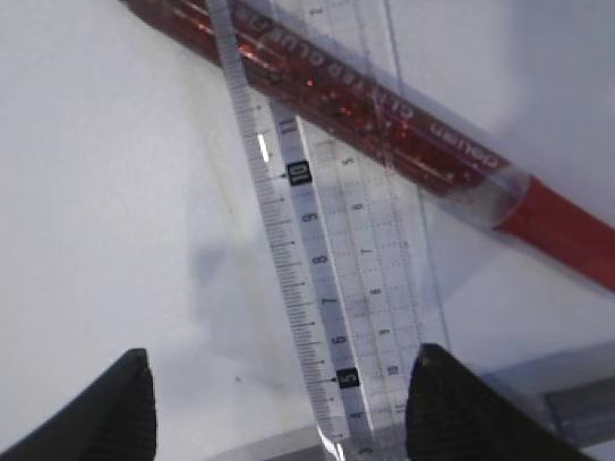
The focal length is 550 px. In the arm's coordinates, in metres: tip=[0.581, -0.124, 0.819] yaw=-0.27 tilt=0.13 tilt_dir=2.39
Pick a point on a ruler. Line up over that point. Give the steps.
Ruler: at (333, 280)
Spot straight below the gripper: (283, 335)
Offset right in the image ~ 0.012 m
Offset up in the image ~ 0.015 m
Image right, in the arm's axes = (cos(yaw), sin(yaw)) = (cos(-0.27), sin(-0.27)) = (0.964, -0.267)
Image up, in the arm's axes = (-sin(yaw), cos(yaw)) = (0.267, 0.964)
Move = offset right * image right + offset up * image up = 0.012 * (0.964, -0.267) + 0.015 * (0.267, 0.964) = (0.016, 0.011) m
New position = tip + move = (0.581, -0.124) + (0.016, 0.011) = (0.597, -0.113) m
Length of the move = sqrt(0.016**2 + 0.011**2) = 0.019 m
Lined up before the move (within 0.02 m)? 0.019 < 0.02, so yes
